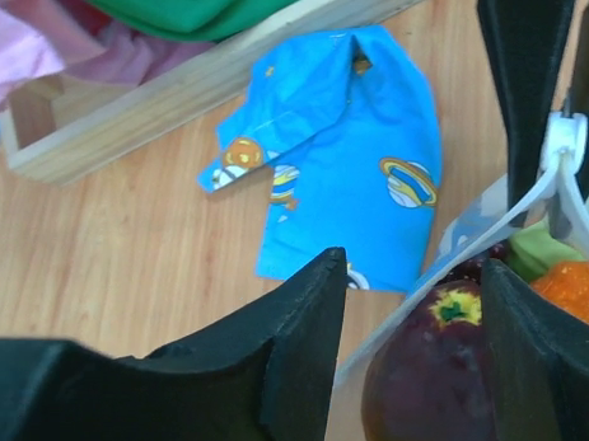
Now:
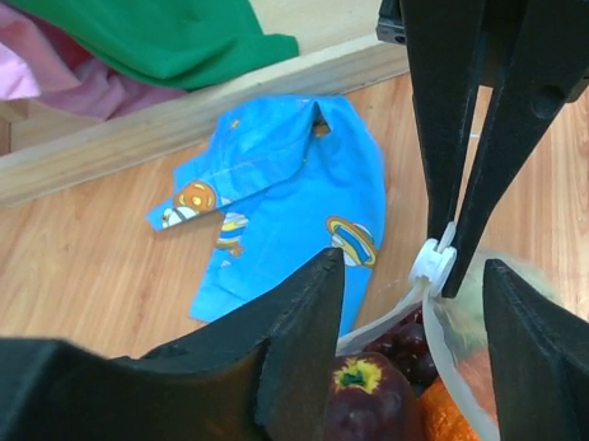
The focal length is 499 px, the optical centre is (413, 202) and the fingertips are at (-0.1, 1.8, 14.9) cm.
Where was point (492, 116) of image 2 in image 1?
out of view
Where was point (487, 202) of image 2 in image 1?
out of view
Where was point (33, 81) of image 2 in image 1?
[56, 55]
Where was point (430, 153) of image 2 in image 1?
[514, 85]
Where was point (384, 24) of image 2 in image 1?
out of view
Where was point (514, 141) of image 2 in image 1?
out of view
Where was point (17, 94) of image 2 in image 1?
[42, 71]
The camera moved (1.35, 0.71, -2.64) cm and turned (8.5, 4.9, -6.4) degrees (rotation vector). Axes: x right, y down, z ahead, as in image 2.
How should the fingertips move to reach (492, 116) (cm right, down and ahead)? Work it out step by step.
Same point in image 1: out of view, so can't triangulate
Estimated depth ≈ 13.0 cm
Right of the camera = (x - centre x) · depth / focal length = (492 - 413) · 13.0 / 499 = 2.1 cm
Down from the camera = (y - centre y) · depth / focal length = (116 - 202) · 13.0 / 499 = -2.2 cm
From the fingertips = (right, down, depth) - fingertips = (2.1, -2.2, 13.0) - (-0.1, 1.8, 14.9) = (2.2, -4.0, -1.9) cm
Between the fingers? no
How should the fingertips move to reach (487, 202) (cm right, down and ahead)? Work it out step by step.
Same point in image 1: out of view, so can't triangulate
Estimated depth ≈ 14.6 cm
Right of the camera = (x - centre x) · depth / focal length = (487 - 413) · 14.6 / 499 = 2.2 cm
Down from the camera = (y - centre y) · depth / focal length = (202 - 202) · 14.6 / 499 = 0.0 cm
From the fingertips = (right, down, depth) - fingertips = (2.2, 0.0, 14.6) - (-0.1, 1.8, 14.9) = (2.3, -1.8, -0.3) cm
Between the fingers? maybe
